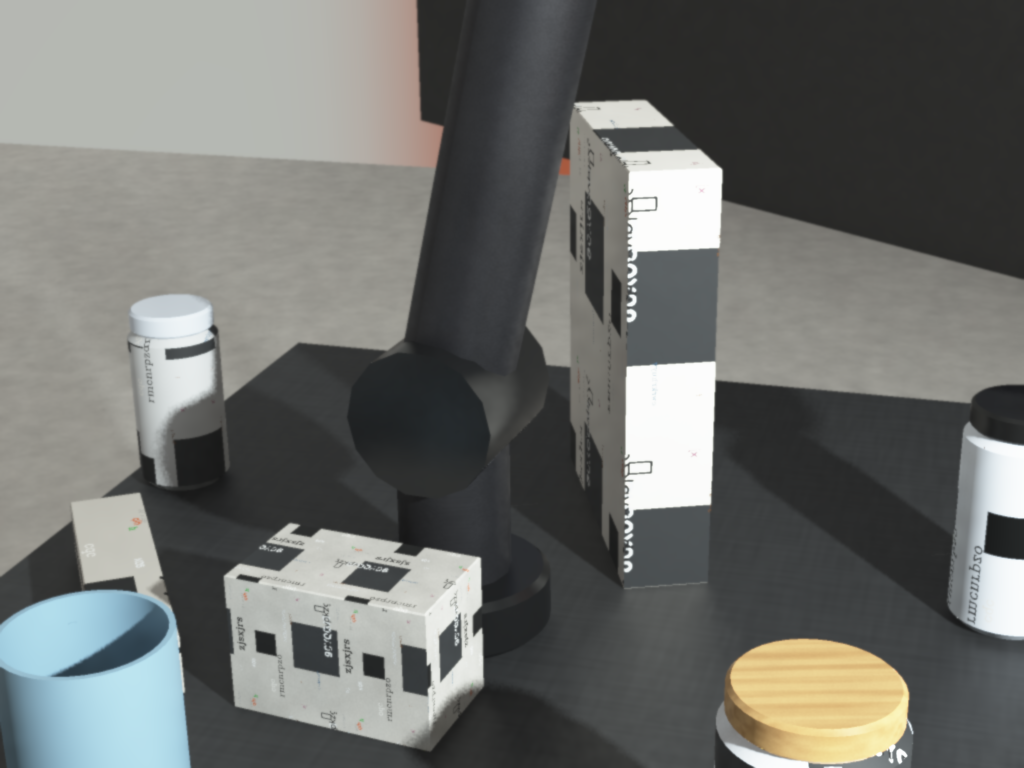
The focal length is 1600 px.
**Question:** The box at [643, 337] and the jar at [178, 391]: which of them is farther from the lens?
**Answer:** the jar

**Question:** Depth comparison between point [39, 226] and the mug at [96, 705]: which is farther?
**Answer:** point [39, 226]

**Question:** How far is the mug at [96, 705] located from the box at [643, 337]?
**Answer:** approximately 37.3 centimeters

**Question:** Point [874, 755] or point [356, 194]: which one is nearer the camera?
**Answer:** point [874, 755]

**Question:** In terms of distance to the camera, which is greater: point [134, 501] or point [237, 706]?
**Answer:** point [134, 501]

